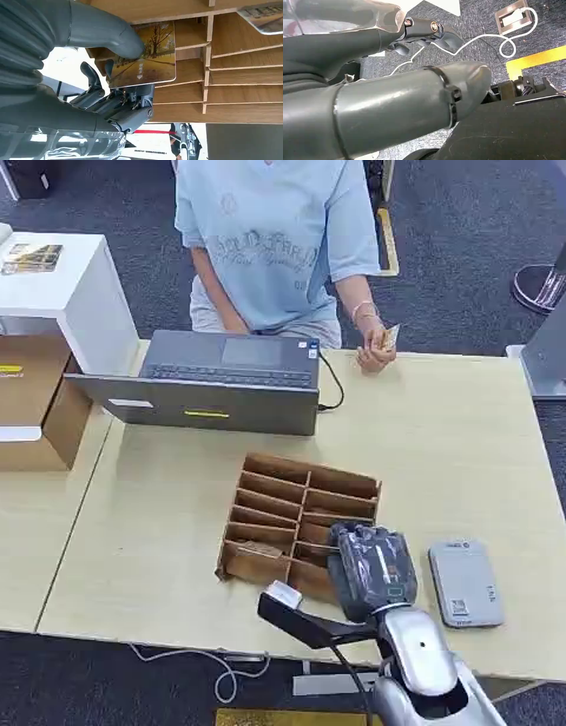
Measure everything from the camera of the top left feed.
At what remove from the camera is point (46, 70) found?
39.9 centimetres

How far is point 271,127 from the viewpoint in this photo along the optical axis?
0.703 ft
